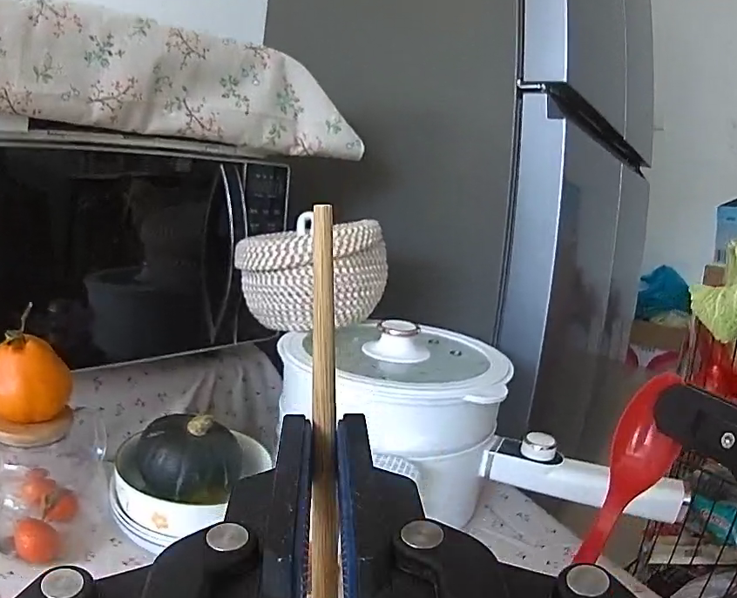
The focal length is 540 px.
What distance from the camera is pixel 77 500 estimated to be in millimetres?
445

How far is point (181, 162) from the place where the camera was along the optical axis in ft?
1.908

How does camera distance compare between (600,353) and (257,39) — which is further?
(600,353)

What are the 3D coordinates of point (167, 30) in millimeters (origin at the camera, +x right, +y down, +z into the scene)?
(-217, -299, 508)

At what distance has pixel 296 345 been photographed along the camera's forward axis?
532 mm

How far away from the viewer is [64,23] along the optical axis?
1.361 feet

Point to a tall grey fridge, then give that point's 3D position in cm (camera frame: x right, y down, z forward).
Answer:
(411,97), at (7.1, -31.5, 79.7)

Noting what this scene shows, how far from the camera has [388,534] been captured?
3.16 inches

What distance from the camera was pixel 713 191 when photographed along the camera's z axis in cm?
264.4

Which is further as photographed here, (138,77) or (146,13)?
(146,13)

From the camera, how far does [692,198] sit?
8.947ft

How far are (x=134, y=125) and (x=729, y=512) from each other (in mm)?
785

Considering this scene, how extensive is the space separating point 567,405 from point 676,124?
267.2cm

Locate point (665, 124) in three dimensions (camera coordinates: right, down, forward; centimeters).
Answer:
(182.6, -104.9, 277.6)

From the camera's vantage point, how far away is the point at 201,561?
0.233ft

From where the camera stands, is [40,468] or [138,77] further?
[138,77]

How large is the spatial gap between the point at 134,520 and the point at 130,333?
24.2cm

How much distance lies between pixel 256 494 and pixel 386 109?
2.673 ft
